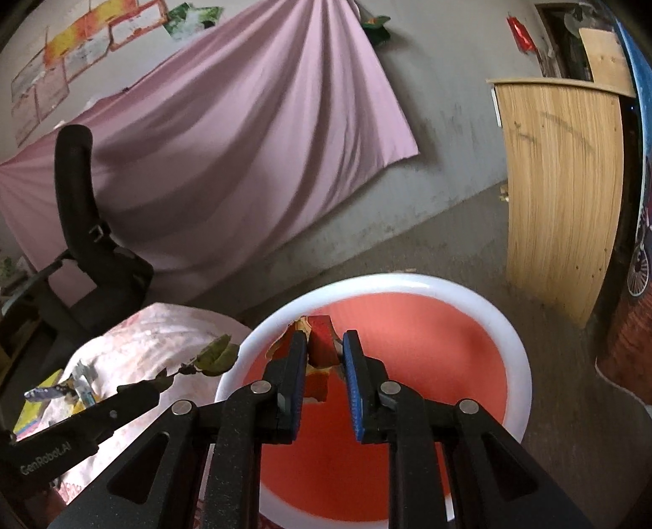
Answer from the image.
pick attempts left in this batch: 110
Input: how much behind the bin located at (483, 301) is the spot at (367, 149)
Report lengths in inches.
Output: 34.4 inches
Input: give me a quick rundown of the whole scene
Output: A black two-jaw gripper is over a round red tub with a white rim, with a crumpled red and tan item at its jaws. Behind it, a pink cloth hangs on a grey wall next to a black office chair, and a light wood cabinet stands on the right. A pale patterned cloth with some small items on it is at the lower left.
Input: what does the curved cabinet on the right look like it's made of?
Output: Wood or wood-look laminate
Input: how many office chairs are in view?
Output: There is one office chair.
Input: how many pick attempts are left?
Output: 110 pick attempts
